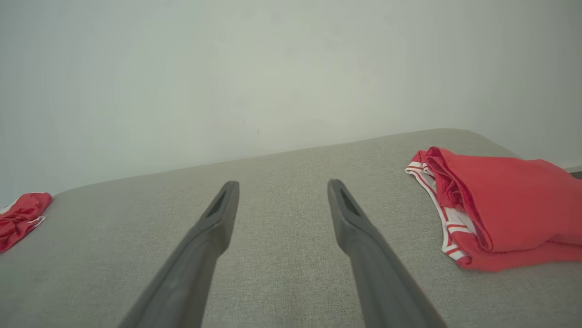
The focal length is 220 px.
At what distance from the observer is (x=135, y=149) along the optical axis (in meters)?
0.685

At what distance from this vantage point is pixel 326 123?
2.040 feet

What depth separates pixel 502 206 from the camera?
0.213 metres

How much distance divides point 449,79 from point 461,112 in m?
0.102

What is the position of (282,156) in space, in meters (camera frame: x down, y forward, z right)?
(-0.051, 0.466, -0.017)

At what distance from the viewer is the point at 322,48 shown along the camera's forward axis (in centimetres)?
52.9

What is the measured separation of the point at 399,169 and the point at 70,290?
0.486m

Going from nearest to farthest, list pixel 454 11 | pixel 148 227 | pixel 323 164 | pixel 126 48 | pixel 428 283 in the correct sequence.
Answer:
pixel 428 283 < pixel 148 227 < pixel 323 164 < pixel 454 11 < pixel 126 48

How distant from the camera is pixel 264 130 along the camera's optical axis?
0.639 metres

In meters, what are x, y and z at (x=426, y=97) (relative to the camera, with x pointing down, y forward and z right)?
(-0.220, 0.575, 0.360)

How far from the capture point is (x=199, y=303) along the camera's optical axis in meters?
0.065

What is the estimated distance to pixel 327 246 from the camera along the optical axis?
0.827ft

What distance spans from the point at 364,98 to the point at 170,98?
1.735ft

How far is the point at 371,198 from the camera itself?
11.83 inches

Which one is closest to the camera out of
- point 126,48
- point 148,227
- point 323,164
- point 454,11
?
point 148,227

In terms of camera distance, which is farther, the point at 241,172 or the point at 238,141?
the point at 238,141

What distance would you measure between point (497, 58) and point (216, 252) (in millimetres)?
767

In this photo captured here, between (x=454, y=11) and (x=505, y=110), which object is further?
(x=505, y=110)

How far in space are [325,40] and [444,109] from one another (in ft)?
1.217

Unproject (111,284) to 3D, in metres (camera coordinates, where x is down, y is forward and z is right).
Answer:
(0.127, 0.260, -0.220)

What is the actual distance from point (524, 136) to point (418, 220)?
2.166ft

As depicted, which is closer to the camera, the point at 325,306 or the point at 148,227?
the point at 325,306

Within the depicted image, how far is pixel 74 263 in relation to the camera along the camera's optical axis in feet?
0.976
